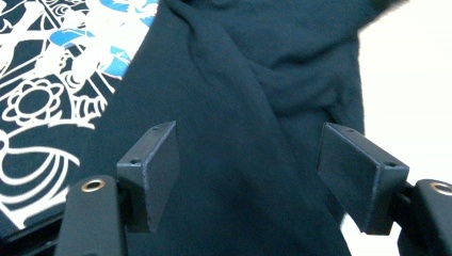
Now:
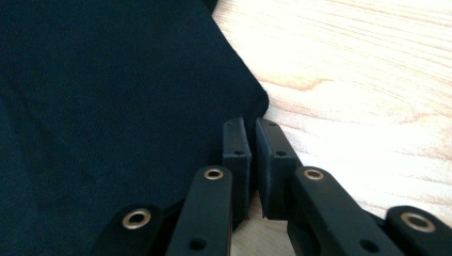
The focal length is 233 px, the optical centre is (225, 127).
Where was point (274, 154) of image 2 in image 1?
on the gripper
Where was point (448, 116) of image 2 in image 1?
out of view
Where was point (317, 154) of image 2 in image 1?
out of view
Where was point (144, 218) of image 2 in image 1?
on the gripper
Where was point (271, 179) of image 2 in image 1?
on the gripper
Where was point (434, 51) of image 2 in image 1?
out of view
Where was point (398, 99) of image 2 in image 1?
out of view
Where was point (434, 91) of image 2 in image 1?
out of view
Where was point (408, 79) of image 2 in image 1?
out of view
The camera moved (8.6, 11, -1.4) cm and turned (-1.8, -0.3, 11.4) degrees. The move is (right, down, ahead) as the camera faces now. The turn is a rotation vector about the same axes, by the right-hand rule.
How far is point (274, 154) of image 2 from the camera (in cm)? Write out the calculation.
Match in image 1: it moves with the camera, so can't triangulate
Depth ≈ 7.8 cm
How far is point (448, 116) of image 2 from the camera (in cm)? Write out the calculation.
Match in image 1: out of view, so can't triangulate
Depth ≈ 11.8 cm
